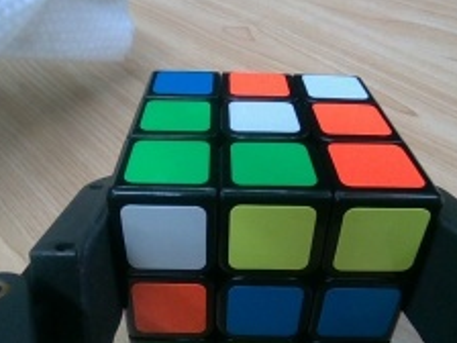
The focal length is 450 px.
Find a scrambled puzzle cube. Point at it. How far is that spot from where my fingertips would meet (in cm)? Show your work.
Where the fingertips would meet: pixel (248, 213), depth ≈ 11.2 cm
Scrambled puzzle cube: pixel (270, 235), depth ≈ 7.0 cm
Forward = object depth - fingertip depth = 7.0 - 11.2 = -4.2 cm
Right of the fingertips ≈ 0.0 cm
Down from the fingertips ≈ 0.1 cm
Total distance = sqrt(forward^2 + right^2 + down^2) = sqrt((-4.2)^2 + 0.0^2 + 0.1^2) = 4.2 cm
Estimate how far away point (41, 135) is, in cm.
20.1
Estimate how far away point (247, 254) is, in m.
0.07
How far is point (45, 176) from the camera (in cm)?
18.4
